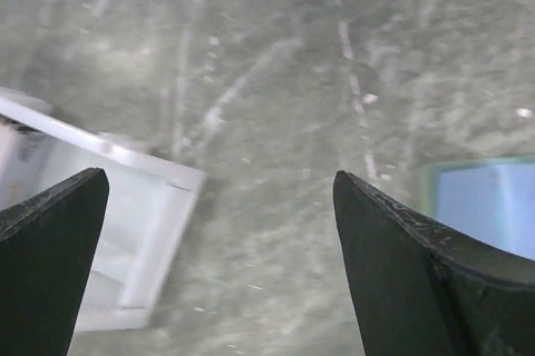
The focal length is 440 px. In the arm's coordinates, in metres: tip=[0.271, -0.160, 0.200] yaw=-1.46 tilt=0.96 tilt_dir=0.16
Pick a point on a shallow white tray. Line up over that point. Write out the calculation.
Shallow white tray: at (120, 303)
Spot straight below the gripper: (261, 172)
Gap right in the image ≈ -0.095 m
Gap up in the image ≈ -0.090 m
Image right, in the arm's axes = (cos(yaw), sin(yaw)) = (cos(-1.46), sin(-1.46)) = (0.111, -0.994)
Image up, in the arm's axes = (-sin(yaw), cos(yaw)) = (0.994, 0.111)
Move = gap right · image right + gap up · image up = -0.095 · (0.111, -0.994) + (-0.090) · (0.994, 0.111) = (-0.100, 0.084) m
Target = tip + move = (0.271, -0.160) + (-0.100, 0.084) = (0.171, -0.076) m
Distance to move = √((-0.100)² + 0.084²) = 0.131 m
Lined up before moving (within 0.02 m)? 0.131 ≥ 0.02, so no
